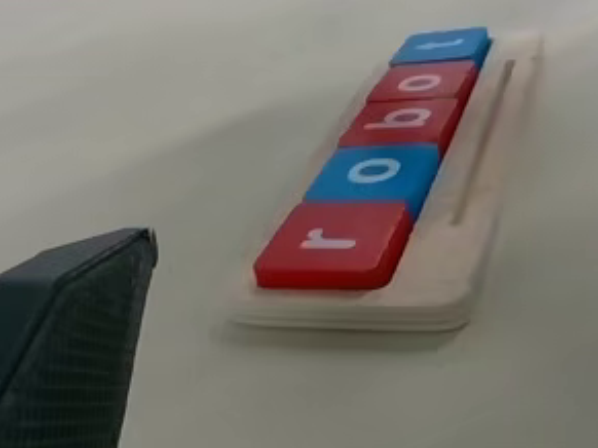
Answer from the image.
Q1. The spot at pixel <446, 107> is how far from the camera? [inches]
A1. approx. 10.0 inches

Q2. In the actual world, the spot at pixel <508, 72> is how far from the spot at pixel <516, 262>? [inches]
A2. approx. 4.0 inches

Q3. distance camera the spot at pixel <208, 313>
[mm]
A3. approx. 211 millimeters

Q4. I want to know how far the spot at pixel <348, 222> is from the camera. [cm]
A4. approx. 20.5 centimeters

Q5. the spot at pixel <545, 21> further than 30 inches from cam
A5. no

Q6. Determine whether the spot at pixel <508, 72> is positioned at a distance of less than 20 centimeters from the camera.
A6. no

